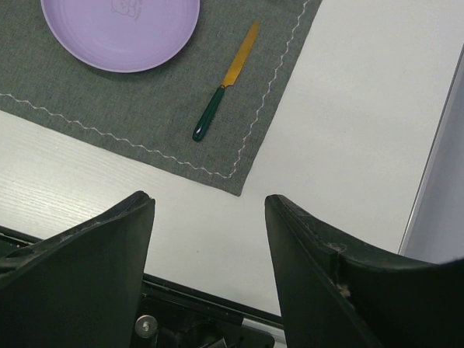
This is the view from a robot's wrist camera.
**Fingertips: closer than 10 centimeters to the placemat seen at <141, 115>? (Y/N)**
N

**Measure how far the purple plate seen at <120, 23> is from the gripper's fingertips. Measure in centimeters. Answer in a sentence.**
The gap is 35.0 centimeters.

